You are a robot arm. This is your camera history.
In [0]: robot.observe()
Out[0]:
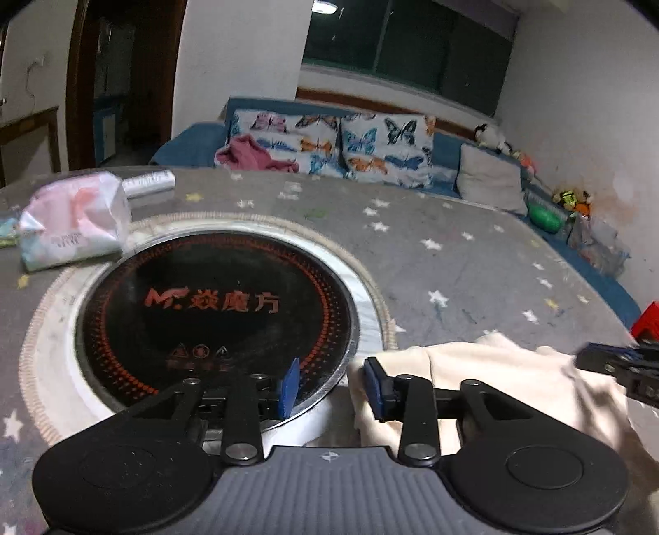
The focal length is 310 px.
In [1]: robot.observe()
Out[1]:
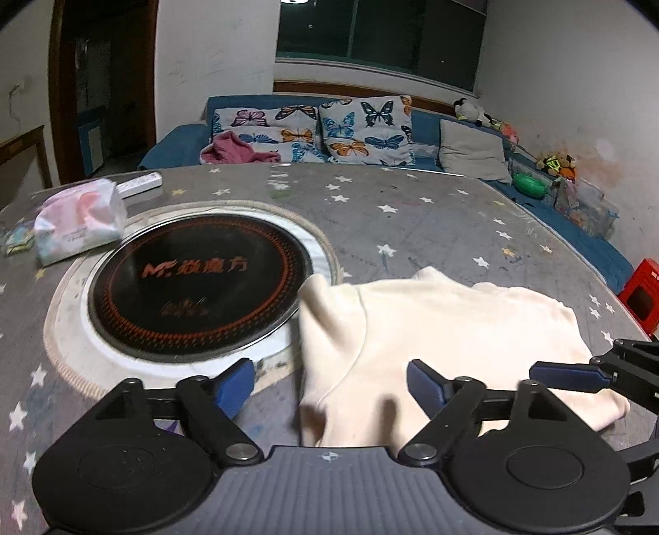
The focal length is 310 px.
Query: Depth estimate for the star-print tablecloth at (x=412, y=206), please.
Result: 453 mm
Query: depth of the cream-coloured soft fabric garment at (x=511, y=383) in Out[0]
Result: 174 mm
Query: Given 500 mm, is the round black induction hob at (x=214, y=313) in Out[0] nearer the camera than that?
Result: Yep
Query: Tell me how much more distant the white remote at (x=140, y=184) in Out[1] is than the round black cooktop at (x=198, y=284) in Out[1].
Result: 135 mm
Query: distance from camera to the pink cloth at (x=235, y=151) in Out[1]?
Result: 1328 mm
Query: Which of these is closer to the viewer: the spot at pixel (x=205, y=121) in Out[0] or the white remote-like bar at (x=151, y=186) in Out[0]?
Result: The white remote-like bar at (x=151, y=186) in Out[0]
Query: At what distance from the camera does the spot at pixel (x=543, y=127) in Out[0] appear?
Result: 1879 mm
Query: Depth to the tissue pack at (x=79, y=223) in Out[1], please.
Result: 252 mm
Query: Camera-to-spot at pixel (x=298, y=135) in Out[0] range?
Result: 1515 mm
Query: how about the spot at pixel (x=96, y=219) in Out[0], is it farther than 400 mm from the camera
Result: Nope
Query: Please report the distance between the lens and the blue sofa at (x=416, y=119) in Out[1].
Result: 1786 mm
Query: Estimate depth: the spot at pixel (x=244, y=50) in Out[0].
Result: 1344 mm
